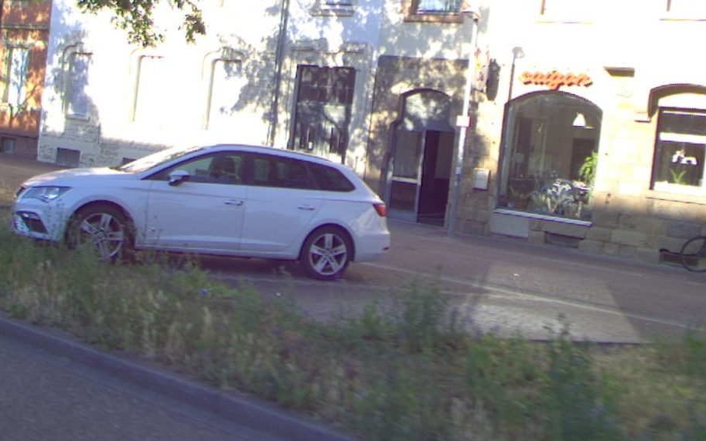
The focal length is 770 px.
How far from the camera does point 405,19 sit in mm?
18223

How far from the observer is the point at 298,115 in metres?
20.0

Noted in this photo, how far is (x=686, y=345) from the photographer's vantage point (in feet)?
24.5

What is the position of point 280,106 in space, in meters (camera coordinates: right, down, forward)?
(-1.91, -2.91, 19.97)

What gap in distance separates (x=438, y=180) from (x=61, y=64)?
12.6 m

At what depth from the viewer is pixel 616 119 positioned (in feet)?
52.1

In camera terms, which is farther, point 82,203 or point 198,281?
point 82,203

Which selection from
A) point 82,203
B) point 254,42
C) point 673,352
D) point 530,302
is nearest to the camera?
point 673,352

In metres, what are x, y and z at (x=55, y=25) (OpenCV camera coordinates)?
(-9.69, -6.12, 24.18)

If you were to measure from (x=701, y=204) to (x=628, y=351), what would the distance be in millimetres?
9265

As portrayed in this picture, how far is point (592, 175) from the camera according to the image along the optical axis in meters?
16.4

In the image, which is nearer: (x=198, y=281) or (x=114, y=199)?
(x=198, y=281)

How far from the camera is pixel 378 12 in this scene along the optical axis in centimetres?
1862

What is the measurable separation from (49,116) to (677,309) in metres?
20.2

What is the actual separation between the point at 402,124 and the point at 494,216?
3284 mm

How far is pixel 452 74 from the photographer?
17786 millimetres

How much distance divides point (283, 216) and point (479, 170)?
9187 mm

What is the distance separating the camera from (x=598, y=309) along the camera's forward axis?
1016cm

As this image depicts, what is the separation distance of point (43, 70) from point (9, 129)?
2487 mm

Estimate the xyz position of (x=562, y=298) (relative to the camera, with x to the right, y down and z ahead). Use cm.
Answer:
(280, 99, 1058)

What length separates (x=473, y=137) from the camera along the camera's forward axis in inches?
692

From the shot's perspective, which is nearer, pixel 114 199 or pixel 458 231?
pixel 114 199

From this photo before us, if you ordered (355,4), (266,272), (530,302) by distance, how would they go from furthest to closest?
(355,4) > (530,302) > (266,272)
